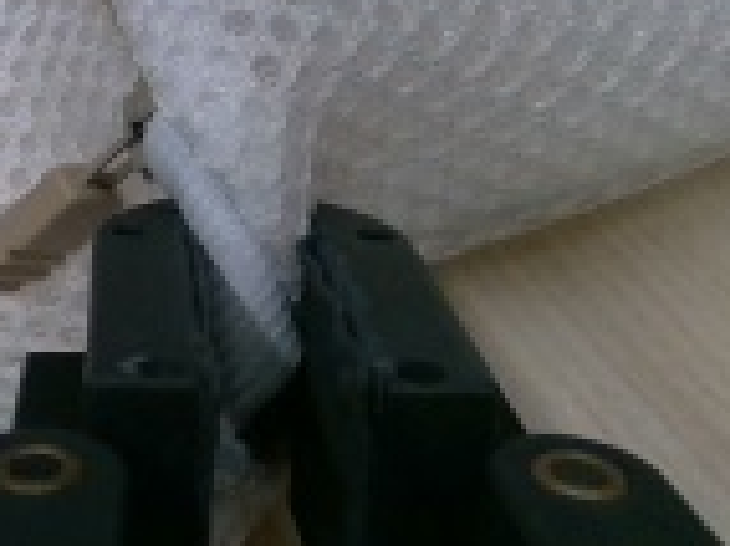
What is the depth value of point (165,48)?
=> Maybe 3.7 in.
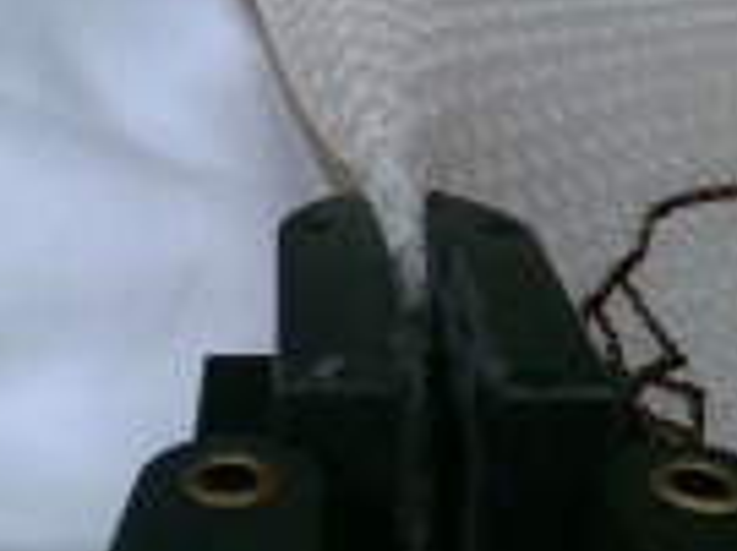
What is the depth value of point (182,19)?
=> Maybe 5.4 in.
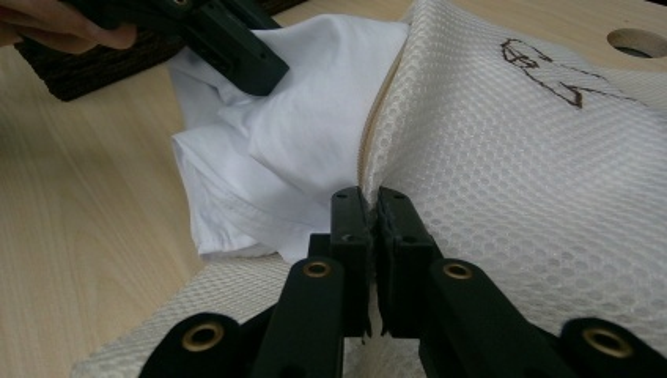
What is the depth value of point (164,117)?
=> Maybe 11.1 in.
